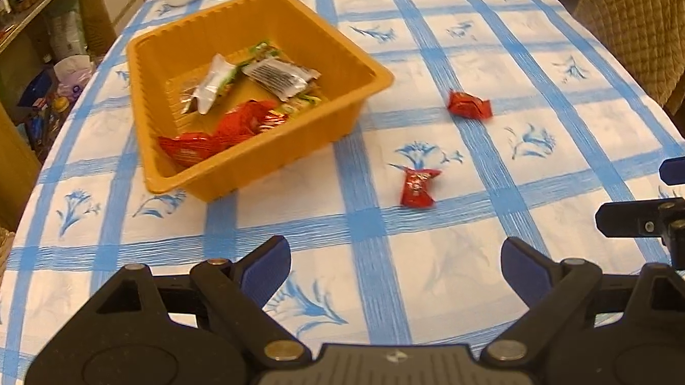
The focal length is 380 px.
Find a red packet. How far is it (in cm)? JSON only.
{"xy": [463, 105], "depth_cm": 36.6}
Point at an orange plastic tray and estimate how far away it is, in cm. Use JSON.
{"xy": [172, 57], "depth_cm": 40.1}
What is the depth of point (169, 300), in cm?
8.0
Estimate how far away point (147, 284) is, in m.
0.073
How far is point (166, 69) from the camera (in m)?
0.403
